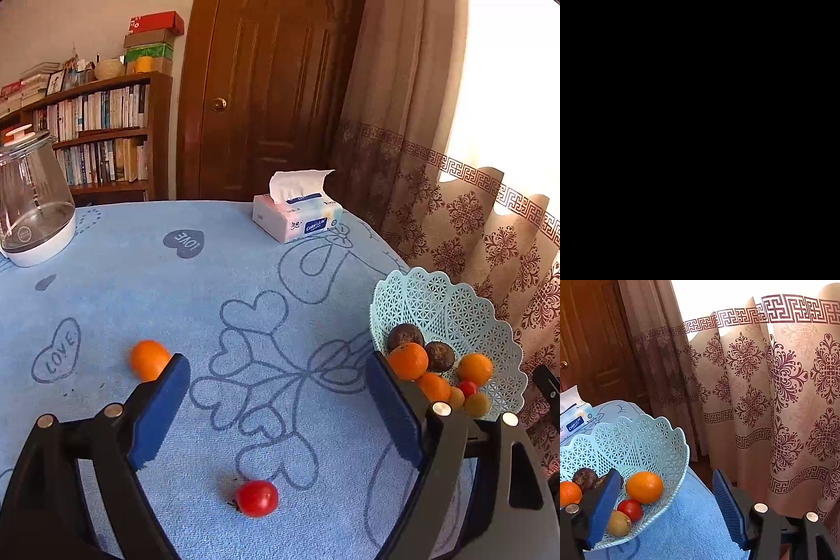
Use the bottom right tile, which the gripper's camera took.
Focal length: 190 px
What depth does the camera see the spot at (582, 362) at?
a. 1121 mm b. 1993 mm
a
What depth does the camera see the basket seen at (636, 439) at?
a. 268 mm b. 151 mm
a
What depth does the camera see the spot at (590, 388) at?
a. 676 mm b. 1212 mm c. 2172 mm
b
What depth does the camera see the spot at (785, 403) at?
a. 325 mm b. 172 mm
a
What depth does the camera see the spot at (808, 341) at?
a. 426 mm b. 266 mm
b
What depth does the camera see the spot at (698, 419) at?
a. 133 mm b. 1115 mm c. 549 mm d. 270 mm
b
